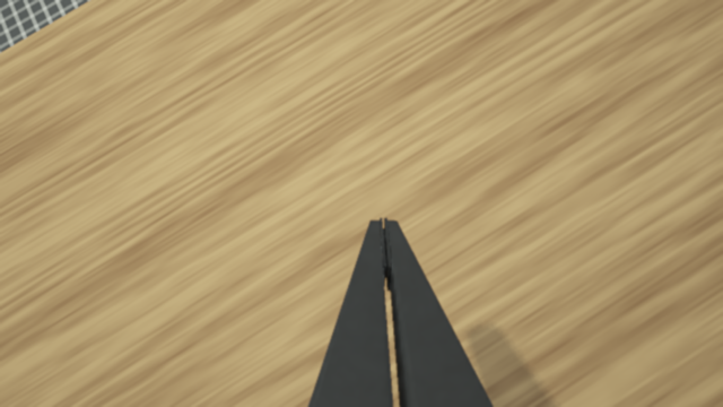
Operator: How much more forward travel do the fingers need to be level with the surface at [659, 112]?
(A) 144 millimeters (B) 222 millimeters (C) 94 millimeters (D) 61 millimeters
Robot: C
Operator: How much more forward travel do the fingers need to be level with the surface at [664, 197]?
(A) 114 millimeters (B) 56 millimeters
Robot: B
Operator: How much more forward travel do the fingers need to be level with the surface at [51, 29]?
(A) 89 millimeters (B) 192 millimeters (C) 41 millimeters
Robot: B
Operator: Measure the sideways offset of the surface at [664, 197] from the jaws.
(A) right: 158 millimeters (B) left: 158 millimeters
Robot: A
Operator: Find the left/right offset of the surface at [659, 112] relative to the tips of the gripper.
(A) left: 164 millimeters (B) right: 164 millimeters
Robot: B
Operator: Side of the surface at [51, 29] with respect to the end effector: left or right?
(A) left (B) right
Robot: A
